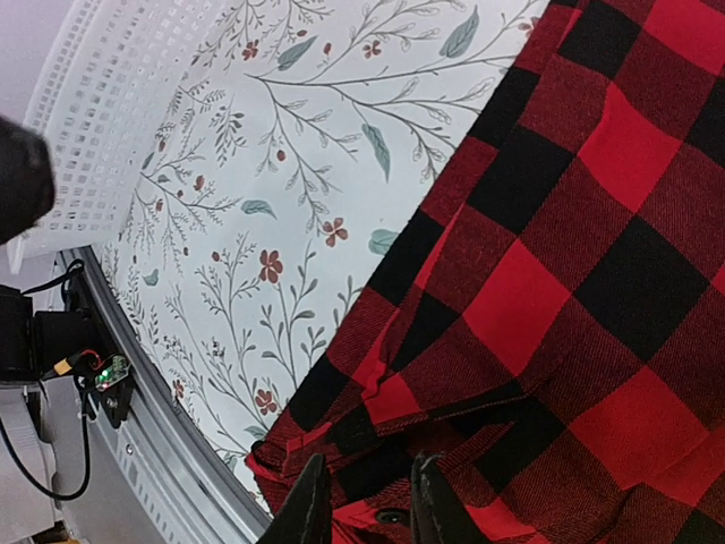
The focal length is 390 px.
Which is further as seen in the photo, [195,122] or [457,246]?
[195,122]

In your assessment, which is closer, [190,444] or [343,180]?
[343,180]

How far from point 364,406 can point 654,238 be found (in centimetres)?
13.3

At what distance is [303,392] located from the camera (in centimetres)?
18.4

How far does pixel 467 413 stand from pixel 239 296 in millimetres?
147

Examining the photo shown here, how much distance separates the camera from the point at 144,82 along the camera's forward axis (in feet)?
0.825

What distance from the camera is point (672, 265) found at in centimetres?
10.4

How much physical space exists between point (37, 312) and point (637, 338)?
44.7cm

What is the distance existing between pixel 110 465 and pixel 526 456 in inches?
16.29

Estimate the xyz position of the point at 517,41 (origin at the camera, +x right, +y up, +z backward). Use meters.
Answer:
(0.071, 0.106, -0.148)

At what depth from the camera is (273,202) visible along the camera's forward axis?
21.3cm

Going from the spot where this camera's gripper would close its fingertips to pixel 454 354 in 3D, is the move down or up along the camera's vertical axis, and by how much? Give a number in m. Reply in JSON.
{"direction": "up", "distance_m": 0.020}

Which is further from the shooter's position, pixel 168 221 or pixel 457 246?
pixel 168 221

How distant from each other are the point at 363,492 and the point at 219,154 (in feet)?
0.732

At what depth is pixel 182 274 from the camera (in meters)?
0.256

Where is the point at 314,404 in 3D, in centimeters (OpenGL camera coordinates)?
(-2.4, -6.5, -17.9)

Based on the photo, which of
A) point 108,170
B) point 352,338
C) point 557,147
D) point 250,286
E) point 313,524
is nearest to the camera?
point 313,524

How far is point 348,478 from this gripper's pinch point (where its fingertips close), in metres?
0.054

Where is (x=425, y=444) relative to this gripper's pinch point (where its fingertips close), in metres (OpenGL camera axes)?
(0.022, -0.015, -0.043)

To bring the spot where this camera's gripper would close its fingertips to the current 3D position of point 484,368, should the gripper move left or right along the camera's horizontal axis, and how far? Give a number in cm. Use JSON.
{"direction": "right", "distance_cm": 4.4}

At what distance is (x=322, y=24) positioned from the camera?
0.208 m

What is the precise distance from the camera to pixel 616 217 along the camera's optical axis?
116 millimetres

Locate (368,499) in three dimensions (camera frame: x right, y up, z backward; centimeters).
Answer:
(0.2, -8.3, -12.3)

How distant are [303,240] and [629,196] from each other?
6.04 inches

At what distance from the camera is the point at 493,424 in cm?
12.8

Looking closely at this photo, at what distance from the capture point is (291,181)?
208mm

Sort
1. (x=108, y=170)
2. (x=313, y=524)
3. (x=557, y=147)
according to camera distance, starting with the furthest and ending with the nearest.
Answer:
(x=108, y=170) > (x=557, y=147) > (x=313, y=524)
